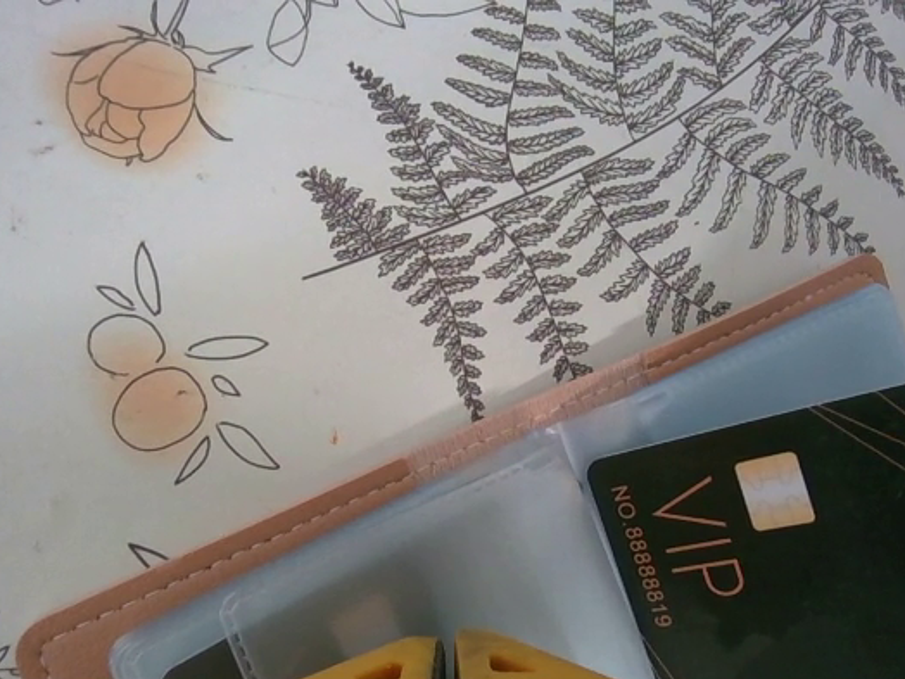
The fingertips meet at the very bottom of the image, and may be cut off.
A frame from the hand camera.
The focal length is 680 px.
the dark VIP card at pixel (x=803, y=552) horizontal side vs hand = right
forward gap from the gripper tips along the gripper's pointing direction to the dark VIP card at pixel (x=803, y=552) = 1 centimetre
